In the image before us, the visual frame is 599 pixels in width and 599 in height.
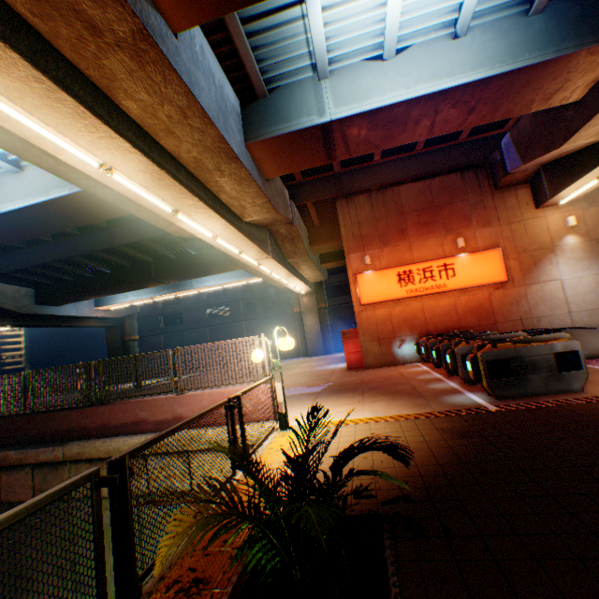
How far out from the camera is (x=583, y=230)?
13.4 meters

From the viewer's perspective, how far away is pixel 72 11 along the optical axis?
13.5 feet

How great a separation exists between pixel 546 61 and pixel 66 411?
1558cm

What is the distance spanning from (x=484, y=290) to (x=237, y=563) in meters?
14.8

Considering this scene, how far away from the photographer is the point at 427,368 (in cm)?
1211

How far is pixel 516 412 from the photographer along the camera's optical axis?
5617 millimetres

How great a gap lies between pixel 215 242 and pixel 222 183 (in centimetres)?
345

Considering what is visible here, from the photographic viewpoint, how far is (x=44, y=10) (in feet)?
13.3

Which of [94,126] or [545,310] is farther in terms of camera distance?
[545,310]

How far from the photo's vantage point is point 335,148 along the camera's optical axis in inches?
371

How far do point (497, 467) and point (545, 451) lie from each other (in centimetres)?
82

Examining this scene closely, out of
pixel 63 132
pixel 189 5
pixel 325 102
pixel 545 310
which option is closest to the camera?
pixel 189 5

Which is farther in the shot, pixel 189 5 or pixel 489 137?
pixel 489 137

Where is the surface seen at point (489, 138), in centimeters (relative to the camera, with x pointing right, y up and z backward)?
(933, 791, -1467)

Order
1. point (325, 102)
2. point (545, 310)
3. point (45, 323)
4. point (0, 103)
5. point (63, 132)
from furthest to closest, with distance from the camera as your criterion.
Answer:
point (45, 323)
point (545, 310)
point (325, 102)
point (63, 132)
point (0, 103)

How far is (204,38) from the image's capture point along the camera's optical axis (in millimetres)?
6824

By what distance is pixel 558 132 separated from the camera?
9.73 m

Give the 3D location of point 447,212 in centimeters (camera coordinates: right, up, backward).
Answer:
(726, 424, -1466)

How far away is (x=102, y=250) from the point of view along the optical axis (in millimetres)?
18719

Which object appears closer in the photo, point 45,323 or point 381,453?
point 381,453

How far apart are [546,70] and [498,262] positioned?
8.05 meters

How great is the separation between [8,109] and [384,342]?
558 inches

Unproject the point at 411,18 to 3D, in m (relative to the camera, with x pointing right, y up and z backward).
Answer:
(2.70, 6.79, -7.23)
